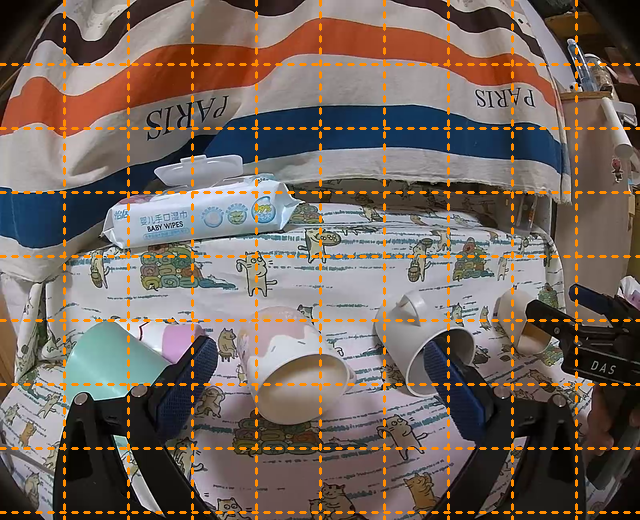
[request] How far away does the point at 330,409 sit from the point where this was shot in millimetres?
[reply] About 207 mm
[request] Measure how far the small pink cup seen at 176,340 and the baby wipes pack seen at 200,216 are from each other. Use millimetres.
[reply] About 124 mm
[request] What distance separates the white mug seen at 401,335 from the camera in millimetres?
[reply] About 238 mm
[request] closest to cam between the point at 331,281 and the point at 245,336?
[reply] The point at 245,336
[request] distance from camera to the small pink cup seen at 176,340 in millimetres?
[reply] About 207 mm
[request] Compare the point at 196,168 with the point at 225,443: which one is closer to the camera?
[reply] The point at 225,443
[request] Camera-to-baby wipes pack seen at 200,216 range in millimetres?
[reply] About 213 mm
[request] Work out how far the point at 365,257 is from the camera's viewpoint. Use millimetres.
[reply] About 275 mm
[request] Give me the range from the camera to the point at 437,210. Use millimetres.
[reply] About 409 mm
